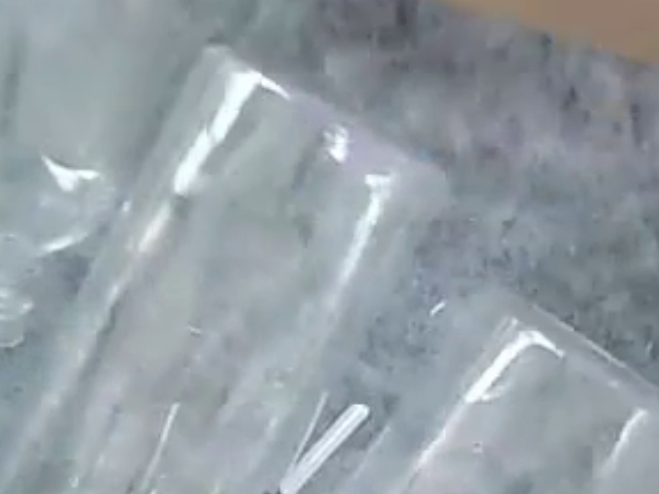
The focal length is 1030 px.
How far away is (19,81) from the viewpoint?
0.192m

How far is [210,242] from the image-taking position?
7.22 inches

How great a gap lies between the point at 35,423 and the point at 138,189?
1.81 inches

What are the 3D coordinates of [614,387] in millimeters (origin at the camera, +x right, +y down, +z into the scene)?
(48, 23, 169)

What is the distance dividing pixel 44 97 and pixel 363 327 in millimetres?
69

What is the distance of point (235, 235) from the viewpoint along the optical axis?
0.600ft

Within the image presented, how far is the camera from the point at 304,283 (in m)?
0.180

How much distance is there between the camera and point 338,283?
0.588ft

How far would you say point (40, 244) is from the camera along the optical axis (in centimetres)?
18.8

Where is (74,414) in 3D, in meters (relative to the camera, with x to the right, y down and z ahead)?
(-0.045, 0.030, 0.186)

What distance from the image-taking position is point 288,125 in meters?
0.183

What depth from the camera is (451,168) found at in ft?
0.581

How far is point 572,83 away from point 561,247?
0.027 m

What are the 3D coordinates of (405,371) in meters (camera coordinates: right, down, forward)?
(0.013, 0.021, 0.176)

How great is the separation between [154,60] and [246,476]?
0.243 ft

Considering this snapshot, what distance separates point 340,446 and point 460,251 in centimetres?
3.9

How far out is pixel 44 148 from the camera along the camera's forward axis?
190 mm

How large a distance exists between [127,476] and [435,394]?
0.057 m
